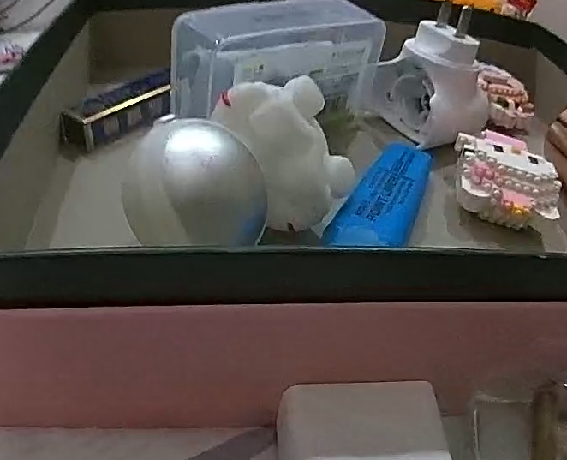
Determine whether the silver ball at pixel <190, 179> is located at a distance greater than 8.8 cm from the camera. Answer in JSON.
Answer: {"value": true}
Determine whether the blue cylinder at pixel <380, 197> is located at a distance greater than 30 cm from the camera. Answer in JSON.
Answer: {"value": false}
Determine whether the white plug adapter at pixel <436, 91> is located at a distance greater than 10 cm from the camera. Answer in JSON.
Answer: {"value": true}
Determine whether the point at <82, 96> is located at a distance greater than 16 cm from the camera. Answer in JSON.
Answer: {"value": true}
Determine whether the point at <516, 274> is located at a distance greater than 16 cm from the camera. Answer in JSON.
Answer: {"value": false}
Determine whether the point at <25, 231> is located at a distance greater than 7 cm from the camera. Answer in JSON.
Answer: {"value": true}
